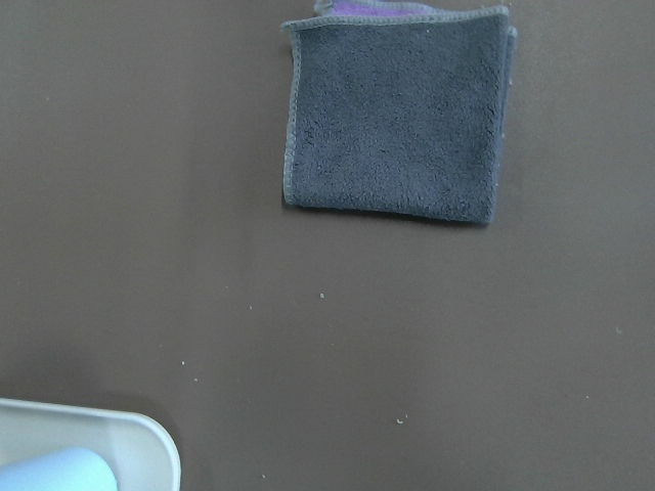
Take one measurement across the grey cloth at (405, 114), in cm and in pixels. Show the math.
True size ≈ 12.4 cm
Edge pixels: (289, 115), (502, 114)
Size in the image = √((502 − 289)² + (115 − 114)²) = 213 px
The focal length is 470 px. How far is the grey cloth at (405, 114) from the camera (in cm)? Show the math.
Depth = focal length × true size ÷ size in the image = 470 × 12.4 ÷ 213 = 27.4 cm
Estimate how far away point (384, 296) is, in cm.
28.0
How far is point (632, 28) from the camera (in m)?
0.274
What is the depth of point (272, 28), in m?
0.306
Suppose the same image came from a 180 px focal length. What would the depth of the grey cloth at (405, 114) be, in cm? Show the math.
Depth = focal length × true size ÷ size in the image = 180 × 12.4 ÷ 213 = 10.5 cm
